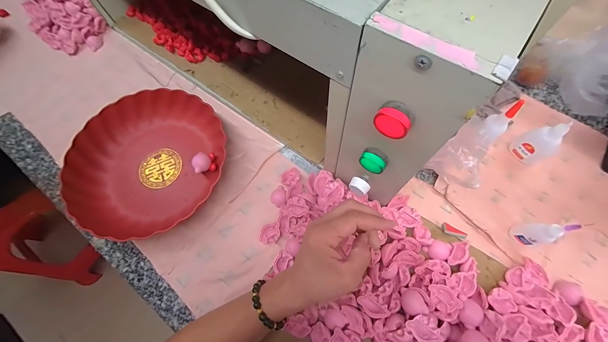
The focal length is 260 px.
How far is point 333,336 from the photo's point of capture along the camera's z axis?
0.32m

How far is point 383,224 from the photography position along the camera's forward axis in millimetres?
265

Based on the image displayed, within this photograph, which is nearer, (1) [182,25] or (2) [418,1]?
(2) [418,1]

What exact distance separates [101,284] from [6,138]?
47.71 inches

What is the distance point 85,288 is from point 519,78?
6.221 ft

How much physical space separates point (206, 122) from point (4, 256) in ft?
2.85

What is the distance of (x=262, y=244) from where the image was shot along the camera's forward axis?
385 mm

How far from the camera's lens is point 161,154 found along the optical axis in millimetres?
453

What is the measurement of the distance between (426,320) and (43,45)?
0.89 metres

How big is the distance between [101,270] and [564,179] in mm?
1492

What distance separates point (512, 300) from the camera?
32.6 centimetres

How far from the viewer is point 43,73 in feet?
1.81

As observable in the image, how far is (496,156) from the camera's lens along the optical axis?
425mm

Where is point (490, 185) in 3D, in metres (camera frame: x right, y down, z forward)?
(0.291, 0.022, 0.410)

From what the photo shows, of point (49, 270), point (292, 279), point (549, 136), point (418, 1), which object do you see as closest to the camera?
point (418, 1)

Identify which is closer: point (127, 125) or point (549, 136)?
point (549, 136)

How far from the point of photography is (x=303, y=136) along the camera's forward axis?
17.27 inches

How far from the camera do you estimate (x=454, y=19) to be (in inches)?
6.31

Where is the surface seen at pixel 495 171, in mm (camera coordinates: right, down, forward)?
(304, 0, 416)

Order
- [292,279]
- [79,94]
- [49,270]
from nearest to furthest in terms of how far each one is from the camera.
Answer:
[292,279], [79,94], [49,270]

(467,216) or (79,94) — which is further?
(79,94)

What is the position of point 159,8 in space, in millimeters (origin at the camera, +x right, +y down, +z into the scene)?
(-310, -347, 560)

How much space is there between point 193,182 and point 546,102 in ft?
2.04
